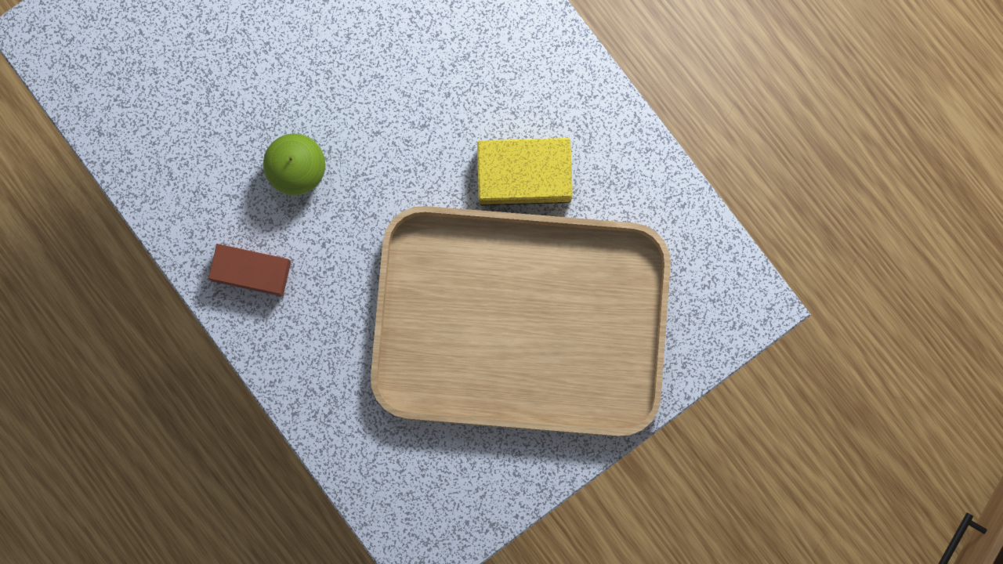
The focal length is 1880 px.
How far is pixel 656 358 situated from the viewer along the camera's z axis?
1980mm

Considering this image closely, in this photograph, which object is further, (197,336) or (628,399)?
(197,336)

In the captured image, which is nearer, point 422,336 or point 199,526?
point 422,336

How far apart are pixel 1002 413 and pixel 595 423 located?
96.5 cm

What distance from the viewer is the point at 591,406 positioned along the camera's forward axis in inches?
77.82

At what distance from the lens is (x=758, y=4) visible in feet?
9.120

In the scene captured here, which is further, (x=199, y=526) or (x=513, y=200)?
(x=199, y=526)

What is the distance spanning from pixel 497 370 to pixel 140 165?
1.446 ft

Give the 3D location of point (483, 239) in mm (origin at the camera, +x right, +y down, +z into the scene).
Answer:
(-19, -45, 1998)

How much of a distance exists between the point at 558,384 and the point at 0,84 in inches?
46.91

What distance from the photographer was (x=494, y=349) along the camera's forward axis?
1.984 metres

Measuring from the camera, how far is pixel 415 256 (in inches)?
78.57

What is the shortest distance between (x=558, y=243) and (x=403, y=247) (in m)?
0.164

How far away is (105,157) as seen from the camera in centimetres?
201.2

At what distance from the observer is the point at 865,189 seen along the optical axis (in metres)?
2.747

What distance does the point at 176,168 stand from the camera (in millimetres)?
2010

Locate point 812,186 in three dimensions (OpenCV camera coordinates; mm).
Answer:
(456, -139, 2748)
